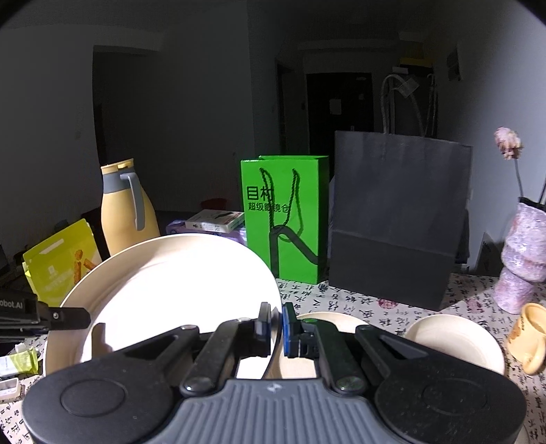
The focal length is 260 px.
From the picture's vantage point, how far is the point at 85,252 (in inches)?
20.70

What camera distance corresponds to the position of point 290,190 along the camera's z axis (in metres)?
0.534

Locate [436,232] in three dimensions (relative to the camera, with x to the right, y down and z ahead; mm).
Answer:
(299, 13, 404)

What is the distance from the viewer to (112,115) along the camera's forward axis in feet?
10.257

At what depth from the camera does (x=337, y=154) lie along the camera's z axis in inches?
18.92

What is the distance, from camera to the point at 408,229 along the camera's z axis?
0.436 metres

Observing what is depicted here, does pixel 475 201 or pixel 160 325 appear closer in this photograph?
pixel 160 325

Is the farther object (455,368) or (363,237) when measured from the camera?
(363,237)

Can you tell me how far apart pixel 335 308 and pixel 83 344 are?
17.79 inches

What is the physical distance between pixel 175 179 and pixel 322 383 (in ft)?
11.609

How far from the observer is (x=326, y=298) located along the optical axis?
0.524 meters

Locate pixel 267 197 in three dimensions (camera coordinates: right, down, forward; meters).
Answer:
(-0.011, -0.053, 0.559)

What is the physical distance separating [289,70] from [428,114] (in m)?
2.216

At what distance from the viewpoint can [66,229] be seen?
0.475m

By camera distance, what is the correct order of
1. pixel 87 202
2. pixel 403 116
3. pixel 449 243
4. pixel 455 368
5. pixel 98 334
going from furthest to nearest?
pixel 403 116 > pixel 87 202 > pixel 449 243 > pixel 98 334 > pixel 455 368

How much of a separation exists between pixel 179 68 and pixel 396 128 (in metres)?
2.730

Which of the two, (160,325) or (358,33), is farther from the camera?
(358,33)

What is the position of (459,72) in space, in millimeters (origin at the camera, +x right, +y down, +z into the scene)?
(1489, -1267, 1420)

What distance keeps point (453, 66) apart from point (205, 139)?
2.774 metres

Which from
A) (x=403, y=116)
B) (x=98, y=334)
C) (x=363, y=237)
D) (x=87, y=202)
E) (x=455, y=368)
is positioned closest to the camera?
(x=455, y=368)

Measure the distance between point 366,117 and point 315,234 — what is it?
4.406 metres

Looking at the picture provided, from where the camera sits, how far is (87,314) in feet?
0.538

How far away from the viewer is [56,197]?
1.907 metres
